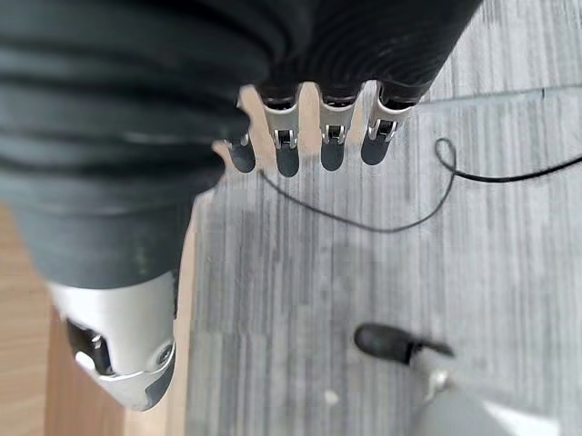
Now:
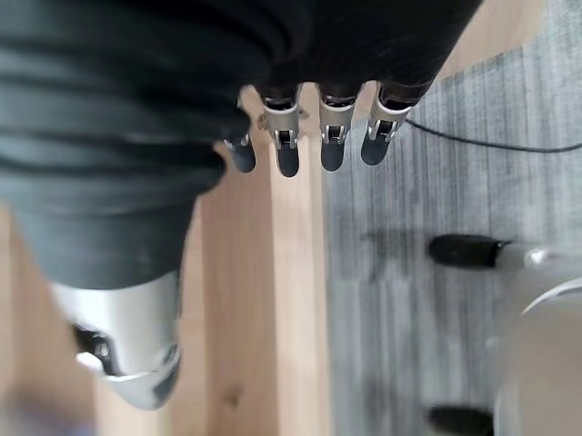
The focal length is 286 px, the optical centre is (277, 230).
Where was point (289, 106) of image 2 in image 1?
on the gripper
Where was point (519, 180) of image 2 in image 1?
[356, 252]
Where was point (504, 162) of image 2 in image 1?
[346, 235]
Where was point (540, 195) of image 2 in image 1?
[370, 267]
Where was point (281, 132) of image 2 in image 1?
on the gripper
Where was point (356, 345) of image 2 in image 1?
[214, 401]
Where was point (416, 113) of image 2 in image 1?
[283, 182]
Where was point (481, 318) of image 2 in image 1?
[321, 374]
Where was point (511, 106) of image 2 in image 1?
[354, 190]
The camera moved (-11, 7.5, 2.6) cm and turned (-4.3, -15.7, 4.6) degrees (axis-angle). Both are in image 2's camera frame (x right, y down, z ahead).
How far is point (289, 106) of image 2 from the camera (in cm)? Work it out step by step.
Match in image 1: it moves with the camera, so can't triangulate
Depth ≈ 12.6 cm
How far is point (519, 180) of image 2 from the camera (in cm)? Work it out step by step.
Match in image 1: (356, 252)
Lens distortion: small
Without the rotation = (356, 252) rotated by (4.3, 15.7, -4.6) degrees = (450, 221)
Shift in x = 450 - 519 = -69 px
Pixels from centre = 450 - 277 = 173 px
Depth = (focal length × move right - pixels from centre × move ahead) / shift = (286 × (-11) - 173 × 2.6) / (-69) = (-3146 - 449.8) / (-69) = -3595.8 / (-69) = 52.1 cm
